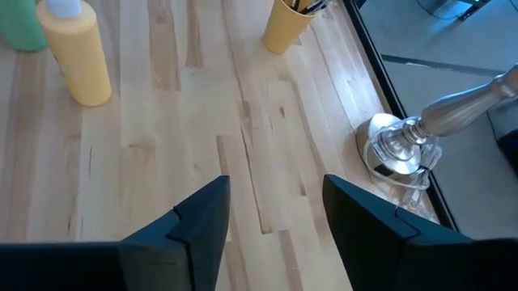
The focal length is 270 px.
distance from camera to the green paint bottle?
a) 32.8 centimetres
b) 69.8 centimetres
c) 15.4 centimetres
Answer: a) 32.8 centimetres
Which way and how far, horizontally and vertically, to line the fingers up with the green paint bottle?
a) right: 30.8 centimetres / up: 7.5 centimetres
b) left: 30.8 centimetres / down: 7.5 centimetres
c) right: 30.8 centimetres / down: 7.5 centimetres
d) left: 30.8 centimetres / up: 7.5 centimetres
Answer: d) left: 30.8 centimetres / up: 7.5 centimetres
